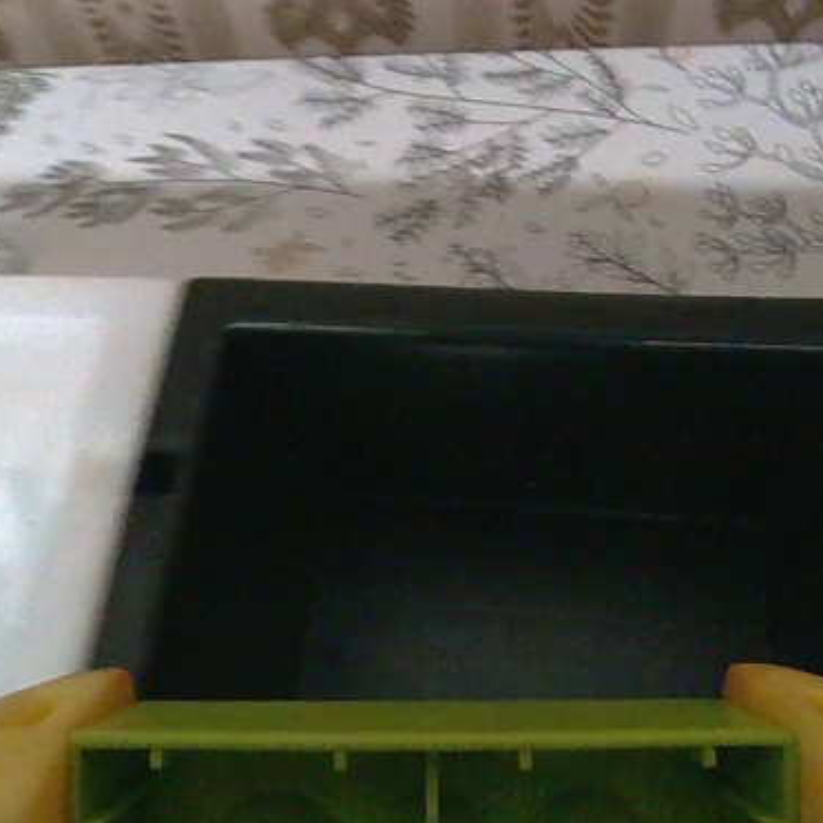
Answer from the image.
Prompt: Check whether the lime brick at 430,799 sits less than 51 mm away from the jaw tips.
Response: yes

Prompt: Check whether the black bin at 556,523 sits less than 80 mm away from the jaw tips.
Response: no

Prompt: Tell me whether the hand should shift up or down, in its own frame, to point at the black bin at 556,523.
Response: down

